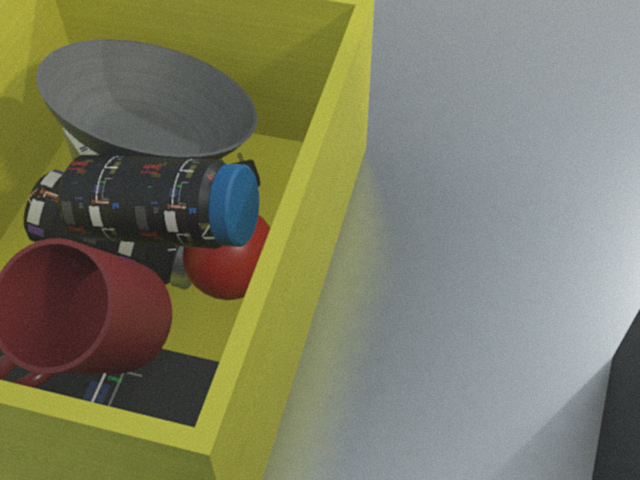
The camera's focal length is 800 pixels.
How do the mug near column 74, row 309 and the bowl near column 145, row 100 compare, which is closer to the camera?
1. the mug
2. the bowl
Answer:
1. the mug
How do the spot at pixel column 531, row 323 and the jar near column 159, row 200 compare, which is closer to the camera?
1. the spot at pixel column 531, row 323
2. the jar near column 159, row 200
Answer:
2. the jar near column 159, row 200
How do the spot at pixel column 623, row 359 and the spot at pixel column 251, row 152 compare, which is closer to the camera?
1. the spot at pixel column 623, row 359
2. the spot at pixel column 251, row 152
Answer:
1. the spot at pixel column 623, row 359
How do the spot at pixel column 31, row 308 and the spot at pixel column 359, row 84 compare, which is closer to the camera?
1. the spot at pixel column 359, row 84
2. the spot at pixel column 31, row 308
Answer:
2. the spot at pixel column 31, row 308
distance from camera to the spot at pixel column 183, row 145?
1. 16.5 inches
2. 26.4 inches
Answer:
2. 26.4 inches
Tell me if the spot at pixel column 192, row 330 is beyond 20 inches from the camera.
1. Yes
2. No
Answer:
1. Yes
